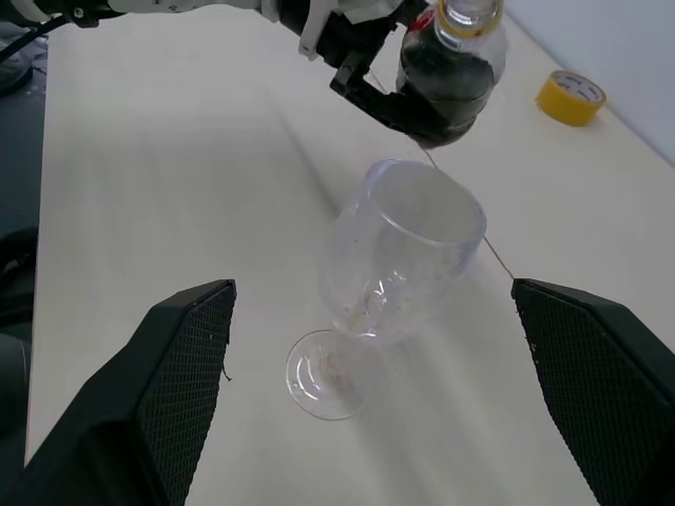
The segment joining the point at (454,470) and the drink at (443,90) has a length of 25.1 cm.
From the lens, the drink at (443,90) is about 25.1 cm away.
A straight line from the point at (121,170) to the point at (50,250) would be 10.0 cm long.
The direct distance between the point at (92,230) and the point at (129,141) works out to 11.3 cm.
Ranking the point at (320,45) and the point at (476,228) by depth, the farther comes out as the point at (320,45).
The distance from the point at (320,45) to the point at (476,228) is 16.2 cm.
